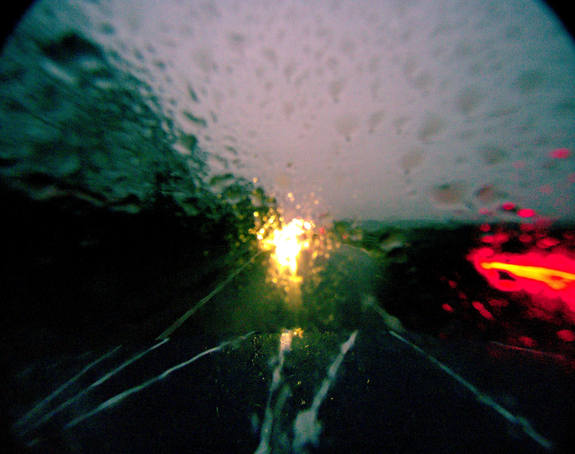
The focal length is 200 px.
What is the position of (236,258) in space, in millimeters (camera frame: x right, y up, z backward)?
(-3190, -1802, -12360)

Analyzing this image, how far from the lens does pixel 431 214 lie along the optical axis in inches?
84.9

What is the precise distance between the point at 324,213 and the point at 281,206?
253 ft

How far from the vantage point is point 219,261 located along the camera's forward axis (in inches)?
461

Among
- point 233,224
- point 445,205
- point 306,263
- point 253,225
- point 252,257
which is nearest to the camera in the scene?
point 445,205

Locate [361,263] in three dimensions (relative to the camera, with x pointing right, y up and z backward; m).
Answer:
(3.28, -1.55, -9.07)

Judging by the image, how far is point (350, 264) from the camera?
29.2ft

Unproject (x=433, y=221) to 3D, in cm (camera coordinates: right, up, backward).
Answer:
(169, 9, -236)

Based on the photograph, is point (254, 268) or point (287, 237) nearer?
point (254, 268)

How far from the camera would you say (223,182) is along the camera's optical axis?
2775 centimetres

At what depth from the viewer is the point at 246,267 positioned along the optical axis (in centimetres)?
863

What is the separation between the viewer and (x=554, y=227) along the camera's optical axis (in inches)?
60.5

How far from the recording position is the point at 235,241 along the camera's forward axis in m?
28.2

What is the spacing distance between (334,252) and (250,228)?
101 feet

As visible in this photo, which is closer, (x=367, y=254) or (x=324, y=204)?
(x=324, y=204)

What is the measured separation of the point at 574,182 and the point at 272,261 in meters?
9.34

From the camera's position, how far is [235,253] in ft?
50.5

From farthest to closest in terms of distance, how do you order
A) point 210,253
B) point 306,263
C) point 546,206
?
point 210,253
point 306,263
point 546,206

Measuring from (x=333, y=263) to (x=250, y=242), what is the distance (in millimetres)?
18031

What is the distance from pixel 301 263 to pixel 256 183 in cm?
4566

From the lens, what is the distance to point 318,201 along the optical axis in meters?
2.61

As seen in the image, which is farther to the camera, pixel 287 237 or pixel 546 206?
pixel 287 237

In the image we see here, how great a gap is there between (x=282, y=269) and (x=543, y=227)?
687 cm
